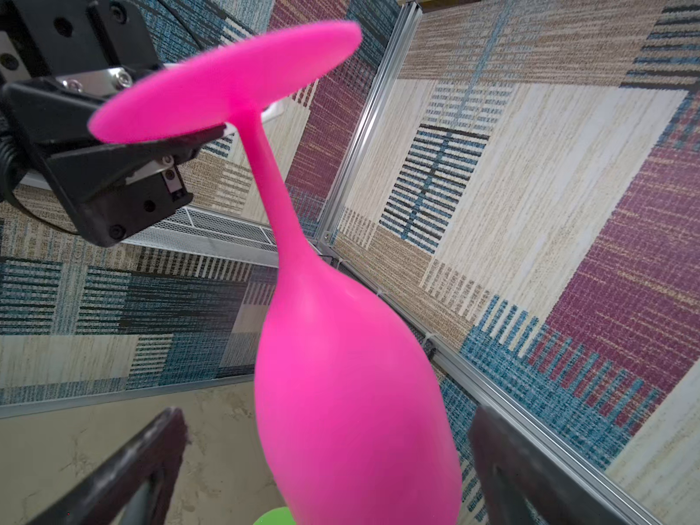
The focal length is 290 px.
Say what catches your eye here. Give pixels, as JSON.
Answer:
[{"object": "pink wine glass", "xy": [349, 386]}]

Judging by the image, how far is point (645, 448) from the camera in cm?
37.5

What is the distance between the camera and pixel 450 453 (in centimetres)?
11.3

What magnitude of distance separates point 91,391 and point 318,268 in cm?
78.8

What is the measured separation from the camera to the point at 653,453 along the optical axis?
37.0 cm

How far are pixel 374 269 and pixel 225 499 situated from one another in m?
0.498

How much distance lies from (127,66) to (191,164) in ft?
1.515

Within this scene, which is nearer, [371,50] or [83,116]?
[83,116]

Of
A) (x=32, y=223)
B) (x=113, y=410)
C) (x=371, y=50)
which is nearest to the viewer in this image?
(x=32, y=223)

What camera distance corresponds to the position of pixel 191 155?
160 mm

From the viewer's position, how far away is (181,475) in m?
0.512

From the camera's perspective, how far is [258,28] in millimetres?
514

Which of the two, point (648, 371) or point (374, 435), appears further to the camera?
point (648, 371)

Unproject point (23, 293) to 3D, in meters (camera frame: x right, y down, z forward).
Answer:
(-0.560, 0.050, 0.465)

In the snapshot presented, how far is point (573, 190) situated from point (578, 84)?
144 millimetres

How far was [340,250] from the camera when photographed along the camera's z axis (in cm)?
76.8

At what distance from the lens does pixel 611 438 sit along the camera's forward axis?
39.6 cm

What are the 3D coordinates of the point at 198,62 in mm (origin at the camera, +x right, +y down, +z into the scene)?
(-32, -40, 60)
